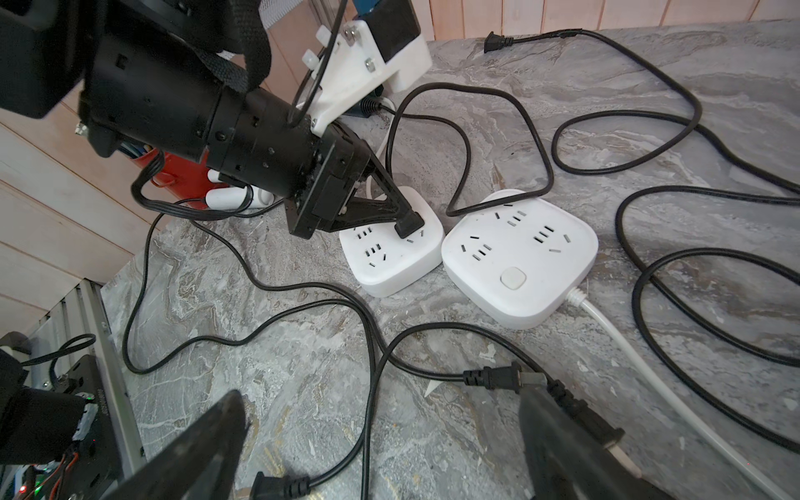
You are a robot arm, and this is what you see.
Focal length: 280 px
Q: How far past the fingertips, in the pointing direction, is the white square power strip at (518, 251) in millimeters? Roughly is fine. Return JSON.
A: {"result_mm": 138}
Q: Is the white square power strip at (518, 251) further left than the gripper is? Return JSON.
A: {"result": false}
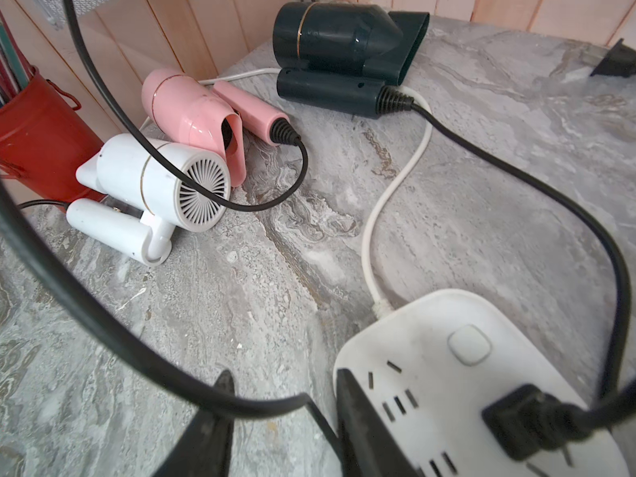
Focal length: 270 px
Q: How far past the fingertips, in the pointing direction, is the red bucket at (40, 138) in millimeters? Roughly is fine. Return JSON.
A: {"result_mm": 201}
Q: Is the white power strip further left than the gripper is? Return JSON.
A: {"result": false}
